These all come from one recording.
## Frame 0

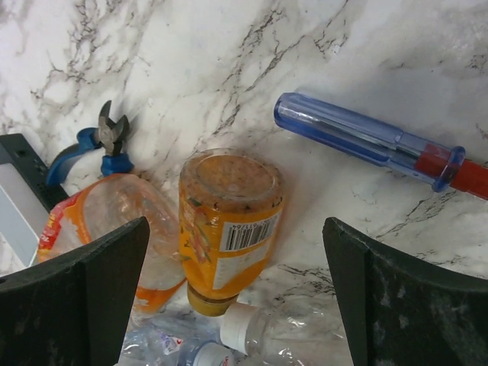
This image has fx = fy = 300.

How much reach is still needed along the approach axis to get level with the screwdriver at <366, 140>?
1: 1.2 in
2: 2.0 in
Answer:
1
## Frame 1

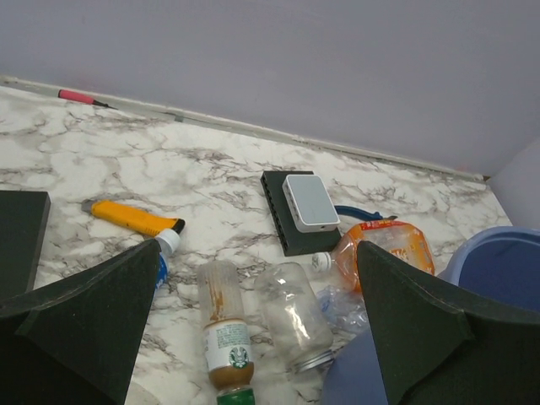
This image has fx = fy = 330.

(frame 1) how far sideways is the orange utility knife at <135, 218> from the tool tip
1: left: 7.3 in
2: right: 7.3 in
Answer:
1
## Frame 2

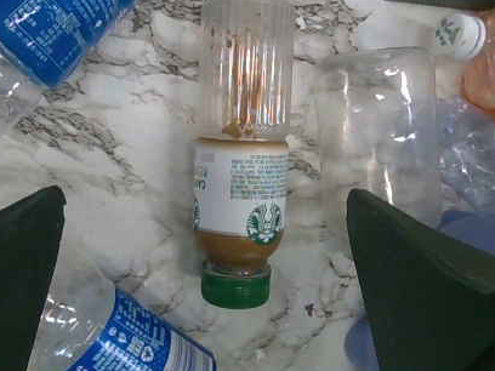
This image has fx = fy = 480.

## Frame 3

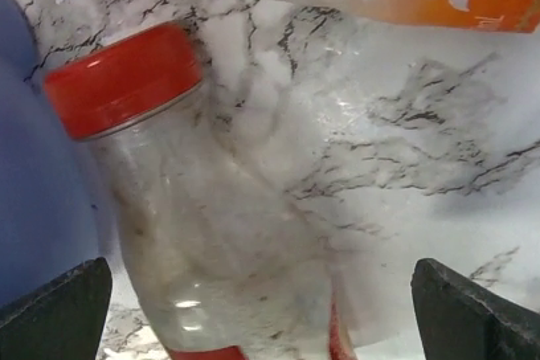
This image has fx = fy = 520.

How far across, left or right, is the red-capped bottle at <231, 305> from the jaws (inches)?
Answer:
Left: 0.3 in
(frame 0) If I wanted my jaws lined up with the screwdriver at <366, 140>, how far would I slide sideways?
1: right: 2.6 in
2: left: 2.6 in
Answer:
1
